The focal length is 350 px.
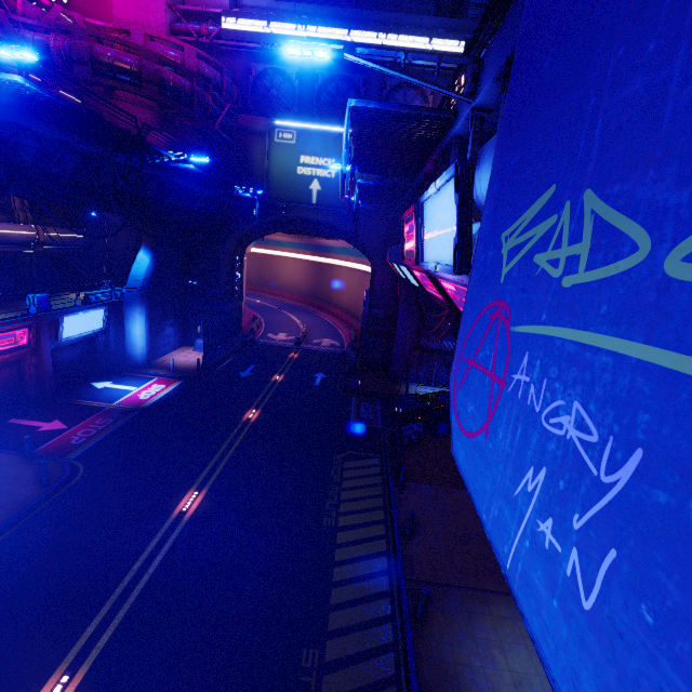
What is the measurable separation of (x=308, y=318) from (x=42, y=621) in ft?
140

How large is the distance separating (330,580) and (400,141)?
12.9 m

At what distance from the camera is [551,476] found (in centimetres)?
229

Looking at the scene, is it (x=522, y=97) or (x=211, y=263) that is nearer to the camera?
(x=522, y=97)

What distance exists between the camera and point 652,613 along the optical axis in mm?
1478

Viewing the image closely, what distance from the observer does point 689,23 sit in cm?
166

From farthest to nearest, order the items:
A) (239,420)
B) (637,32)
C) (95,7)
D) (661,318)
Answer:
(95,7)
(239,420)
(637,32)
(661,318)

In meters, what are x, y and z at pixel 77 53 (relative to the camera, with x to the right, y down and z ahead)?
(-13.08, -14.24, 16.84)

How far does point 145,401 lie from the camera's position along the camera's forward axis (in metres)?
20.5

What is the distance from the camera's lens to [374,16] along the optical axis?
27.1 metres

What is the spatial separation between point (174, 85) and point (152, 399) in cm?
1794

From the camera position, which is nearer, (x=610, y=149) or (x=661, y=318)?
(x=661, y=318)

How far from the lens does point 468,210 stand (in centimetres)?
484

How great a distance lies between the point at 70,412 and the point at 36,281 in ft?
40.1

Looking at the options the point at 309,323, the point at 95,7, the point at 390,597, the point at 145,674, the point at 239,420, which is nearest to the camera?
the point at 145,674

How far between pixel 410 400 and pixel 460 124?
17344mm

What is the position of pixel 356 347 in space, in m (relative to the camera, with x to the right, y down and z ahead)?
(1.06, 0.17, 35.81)

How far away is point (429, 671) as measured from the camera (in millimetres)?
8508

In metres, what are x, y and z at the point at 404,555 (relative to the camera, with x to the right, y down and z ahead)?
(2.00, 7.11, 11.77)

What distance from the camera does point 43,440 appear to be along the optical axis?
15.9 meters

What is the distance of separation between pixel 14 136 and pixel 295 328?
110 feet

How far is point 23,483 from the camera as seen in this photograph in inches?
509

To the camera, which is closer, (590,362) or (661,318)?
(661,318)
